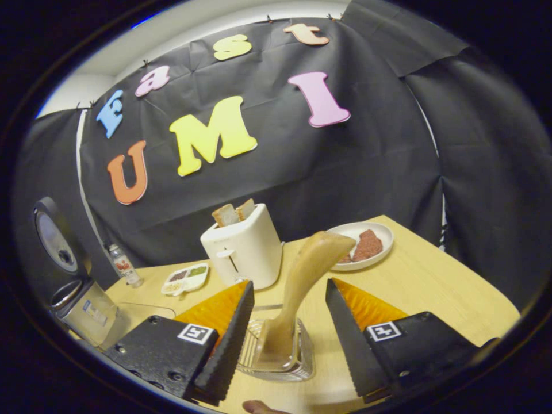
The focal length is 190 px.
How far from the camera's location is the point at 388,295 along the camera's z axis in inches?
9.06

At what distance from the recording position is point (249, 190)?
0.688 metres

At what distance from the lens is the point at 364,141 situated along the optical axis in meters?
0.599

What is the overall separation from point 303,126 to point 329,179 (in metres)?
0.243

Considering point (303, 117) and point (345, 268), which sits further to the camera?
point (303, 117)

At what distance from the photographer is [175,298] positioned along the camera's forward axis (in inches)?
15.14

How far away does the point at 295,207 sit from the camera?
2.238ft

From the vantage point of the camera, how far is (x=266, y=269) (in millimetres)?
367

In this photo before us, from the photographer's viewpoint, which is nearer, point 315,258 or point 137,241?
point 315,258

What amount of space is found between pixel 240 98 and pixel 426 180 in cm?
88.3

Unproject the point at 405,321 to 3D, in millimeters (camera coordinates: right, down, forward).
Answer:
(64, 65, 57)

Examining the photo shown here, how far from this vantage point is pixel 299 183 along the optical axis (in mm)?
663

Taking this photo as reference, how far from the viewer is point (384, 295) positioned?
0.234m

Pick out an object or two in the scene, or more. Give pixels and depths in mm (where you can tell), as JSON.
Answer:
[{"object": "wire chopstick holder", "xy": [277, 353]}, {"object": "small divided dish", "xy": [185, 277], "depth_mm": 485}, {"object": "white toaster", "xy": [242, 247], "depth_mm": 345}, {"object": "bottle", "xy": [125, 265]}, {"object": "wooden spoon", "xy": [311, 267], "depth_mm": 110}]

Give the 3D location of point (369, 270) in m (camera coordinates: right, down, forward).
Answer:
(0.188, 0.146, 0.319)

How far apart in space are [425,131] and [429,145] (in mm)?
68

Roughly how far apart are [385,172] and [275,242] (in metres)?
0.517
